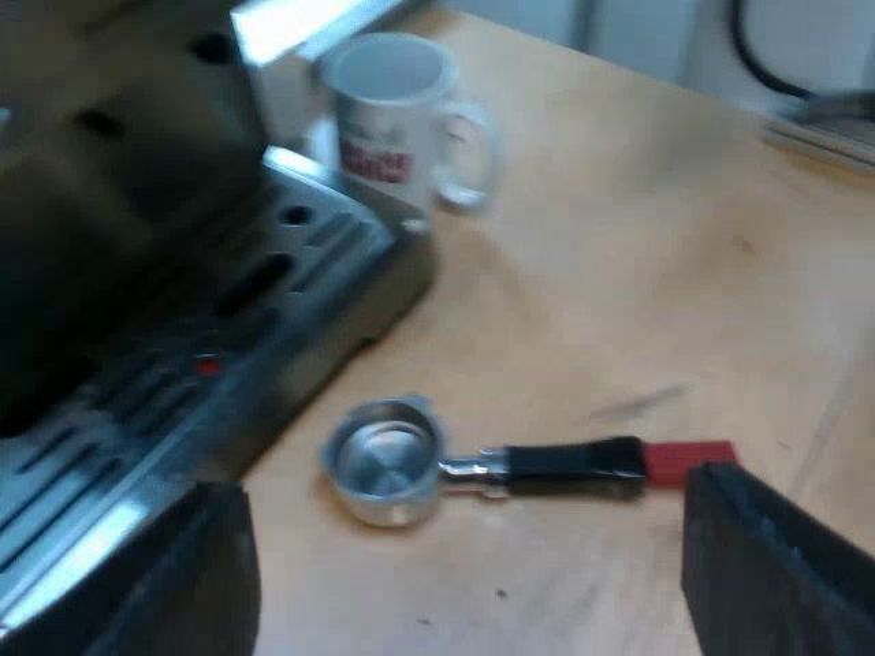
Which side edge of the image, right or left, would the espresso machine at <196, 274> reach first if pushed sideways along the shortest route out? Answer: Left.
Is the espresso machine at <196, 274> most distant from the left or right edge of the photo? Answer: Right.
